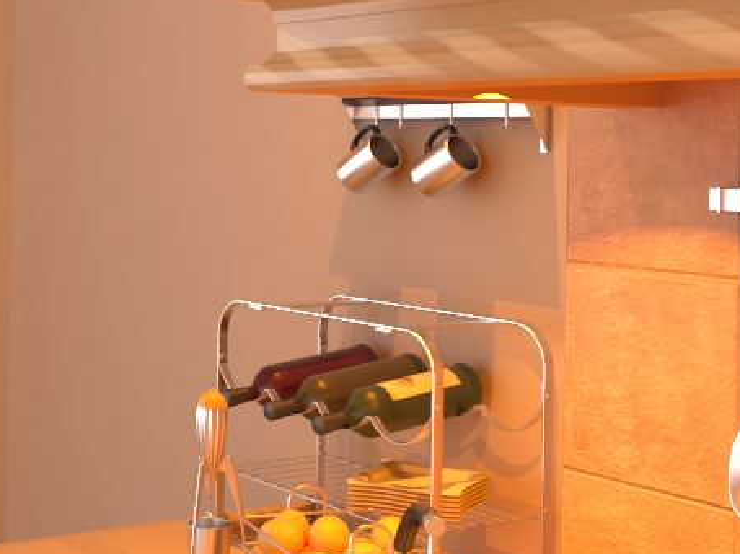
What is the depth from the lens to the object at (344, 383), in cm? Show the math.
Edges: (262, 408), (425, 369)
Actual size across the view: about 24.9 cm
Apparent size = sqrt((425 - 262)^2 + (408 - 369)^2) = 168 px
Focal length: about 1450 px
Distance = focal length * actual size / apparent size = 1450 * 24.9 / 168 = 214.9 cm
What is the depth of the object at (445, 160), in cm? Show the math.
Edges: (418, 188), (466, 139)
Actual size across the view: about 10.1 cm
Apparent size = sqrt((466 - 418)^2 + (188 - 139)^2) = 69 px
Distance = focal length * actual size / apparent size = 1450 * 10.1 / 69 = 212.2 cm
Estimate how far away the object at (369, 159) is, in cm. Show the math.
Edges: (343, 184), (388, 139)
Actual size across the view: about 10.1 cm
Apparent size = sqrt((388 - 343)^2 + (184 - 139)^2) = 64 px
Distance = focal length * actual size / apparent size = 1450 * 10.1 / 64 = 228.8 cm
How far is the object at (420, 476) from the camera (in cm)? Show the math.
Edges: (352, 476), (488, 484)
Actual size across the view: about 18.9 cm
Apparent size = sqrt((488 - 352)^2 + (484 - 476)^2) = 136 px
Distance = focal length * actual size / apparent size = 1450 * 18.9 / 136 = 201.5 cm
